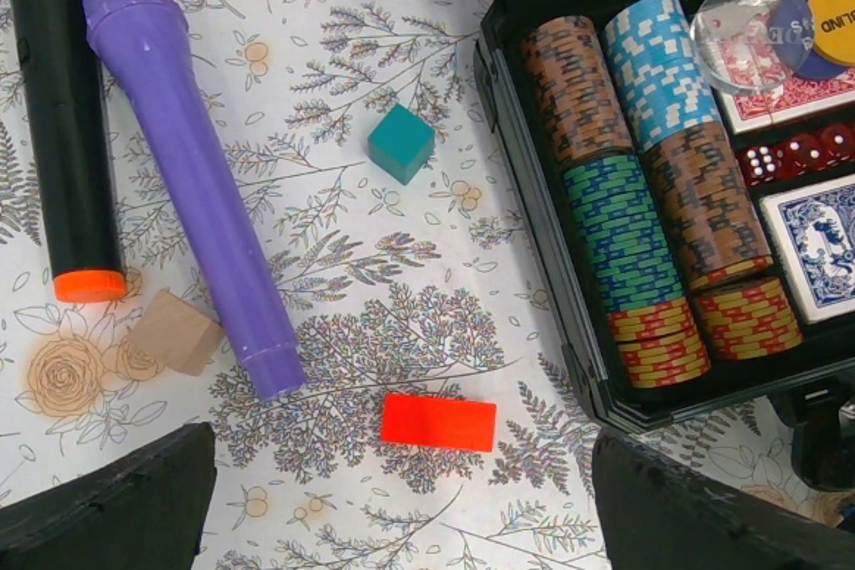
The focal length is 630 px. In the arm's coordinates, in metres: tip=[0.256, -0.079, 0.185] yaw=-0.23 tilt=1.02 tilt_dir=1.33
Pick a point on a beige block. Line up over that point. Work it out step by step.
Beige block: pixel (177, 335)
Spot straight below the gripper: (400, 444)
Gap right in the picture ~ -0.105 m
Gap up in the picture ~ 0.051 m
Picture right, in the arm's axes = (cos(yaw), sin(yaw)) = (cos(-0.23), sin(-0.23)) = (0.974, -0.228)
Picture up, in the arm's axes = (-sin(yaw), cos(yaw)) = (0.228, 0.974)
Move = gap right * picture right + gap up * picture up = -0.105 * (0.974, -0.228) + 0.051 * (0.228, 0.974) = (-0.091, 0.074) m
New position = tip + move = (0.256, -0.079) + (-0.091, 0.074) = (0.165, -0.005) m
Distance to move = sqrt((-0.091)**2 + 0.074**2) = 0.117 m
Lined up already (within 0.02 m)? 0.117 >= 0.02, so no
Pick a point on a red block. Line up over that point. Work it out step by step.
Red block: pixel (441, 423)
Spot straight below the gripper: (400, 444)
Gap right in the picture ~ 0.020 m
Gap up in the picture ~ 0.010 m
Picture right, in the arm's axes = (cos(yaw), sin(yaw)) = (cos(-0.23), sin(-0.23)) = (0.974, -0.228)
Picture up, in the arm's axes = (-sin(yaw), cos(yaw)) = (0.228, 0.974)
Move = gap right * picture right + gap up * picture up = 0.020 * (0.974, -0.228) + 0.010 * (0.228, 0.974) = (0.022, 0.005) m
New position = tip + move = (0.256, -0.079) + (0.022, 0.005) = (0.278, -0.074) m
Distance to move = sqrt(0.022**2 + 0.005**2) = 0.023 m
Lined up already (within 0.02 m)? 0.023 >= 0.02, so no
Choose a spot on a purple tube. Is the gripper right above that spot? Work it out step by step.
Purple tube: pixel (263, 344)
Spot straight below the gripper: (400, 444)
Gap right in the picture ~ -0.065 m
Gap up in the picture ~ 0.048 m
Picture right, in the arm's axes = (cos(yaw), sin(yaw)) = (cos(-0.23), sin(-0.23)) = (0.974, -0.228)
Picture up, in the arm's axes = (-sin(yaw), cos(yaw)) = (0.228, 0.974)
Move = gap right * picture right + gap up * picture up = -0.065 * (0.974, -0.228) + 0.048 * (0.228, 0.974) = (-0.052, 0.062) m
New position = tip + move = (0.256, -0.079) + (-0.052, 0.062) = (0.204, -0.017) m
Distance to move = sqrt((-0.052)**2 + 0.062**2) = 0.081 m
Lined up (within 0.02 m)? 0.081 >= 0.02, so no
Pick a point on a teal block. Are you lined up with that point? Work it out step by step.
Teal block: pixel (401, 138)
Spot straight below the gripper: (400, 444)
Gap right in the picture ~ 0.002 m
Gap up in the picture ~ 0.151 m
Picture right, in the arm's axes = (cos(yaw), sin(yaw)) = (cos(-0.23), sin(-0.23)) = (0.974, -0.228)
Picture up, in the arm's axes = (-sin(yaw), cos(yaw)) = (0.228, 0.974)
Move = gap right * picture right + gap up * picture up = 0.002 * (0.974, -0.228) + 0.151 * (0.228, 0.974) = (0.036, 0.147) m
New position = tip + move = (0.256, -0.079) + (0.036, 0.147) = (0.292, 0.068) m
Distance to move = sqrt(0.036**2 + 0.147**2) = 0.151 m
Lined up (within 0.02 m)? 0.151 >= 0.02, so no
